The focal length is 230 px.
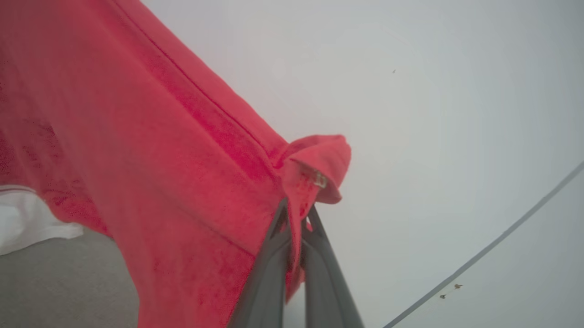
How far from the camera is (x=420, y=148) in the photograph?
0.437 meters

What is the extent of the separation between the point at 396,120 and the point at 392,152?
0.064 m

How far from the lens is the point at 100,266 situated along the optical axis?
308mm

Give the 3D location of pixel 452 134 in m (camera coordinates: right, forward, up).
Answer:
(0.317, 0.437, 0.059)

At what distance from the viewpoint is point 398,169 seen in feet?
1.436

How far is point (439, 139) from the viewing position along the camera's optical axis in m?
0.435

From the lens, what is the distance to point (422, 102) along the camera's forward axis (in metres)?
0.430

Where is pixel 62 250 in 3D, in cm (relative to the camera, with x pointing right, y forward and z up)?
(-32.6, 30.5, -12.3)

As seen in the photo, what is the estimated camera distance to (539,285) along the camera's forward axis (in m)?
0.352

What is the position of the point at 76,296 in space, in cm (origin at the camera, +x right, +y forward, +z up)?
(-27.0, 26.7, -16.7)

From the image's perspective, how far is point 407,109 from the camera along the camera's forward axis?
0.431 m

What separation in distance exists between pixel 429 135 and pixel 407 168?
7.8 cm

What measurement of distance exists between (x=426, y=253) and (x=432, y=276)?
0.057m

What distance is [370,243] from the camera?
38.6cm

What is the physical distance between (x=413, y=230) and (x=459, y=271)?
118 millimetres

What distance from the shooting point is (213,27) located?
1.348 ft
